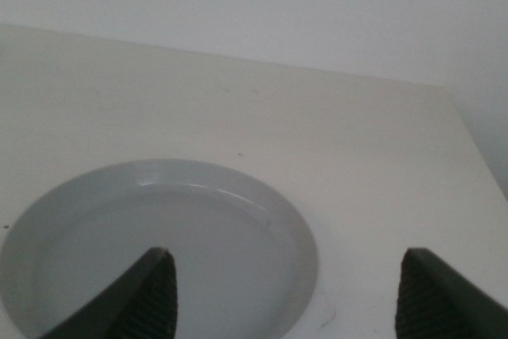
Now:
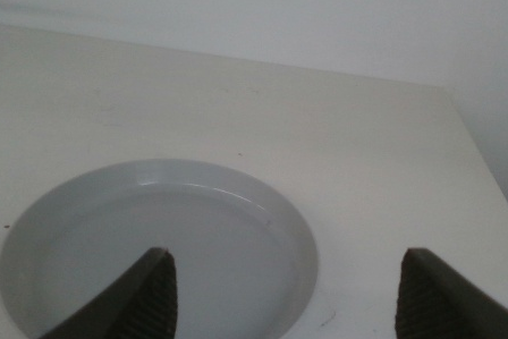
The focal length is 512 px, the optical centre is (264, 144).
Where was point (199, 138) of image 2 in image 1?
[198, 138]
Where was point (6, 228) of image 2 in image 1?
[5, 228]
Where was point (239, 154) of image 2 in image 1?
[239, 154]
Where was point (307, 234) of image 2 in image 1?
[308, 234]
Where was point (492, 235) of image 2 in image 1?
[492, 235]
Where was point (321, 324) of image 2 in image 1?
[321, 325]
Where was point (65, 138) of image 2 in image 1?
[64, 138]
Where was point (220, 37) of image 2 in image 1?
[219, 37]
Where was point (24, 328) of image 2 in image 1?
[24, 329]
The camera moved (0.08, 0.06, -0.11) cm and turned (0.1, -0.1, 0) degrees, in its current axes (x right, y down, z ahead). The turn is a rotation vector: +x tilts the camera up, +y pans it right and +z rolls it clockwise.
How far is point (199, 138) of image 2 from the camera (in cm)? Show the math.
In image 1: (198, 138)
Lens distortion: small
Without the rotation = (198, 138) rotated by (-0.1, 0.1, 0) degrees = (199, 139)
Parallax in y = 139 − 138 = 1 px, too small to triangulate
Depth by eye ≈ 45.9 cm
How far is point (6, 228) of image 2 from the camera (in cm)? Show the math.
In image 1: (5, 228)
Lens distortion: small
Without the rotation = (5, 228) rotated by (-0.1, 0.1, 0) degrees = (6, 229)
Parallax in y = 229 − 228 = 1 px, too small to triangulate
Depth by eye ≈ 33.5 cm
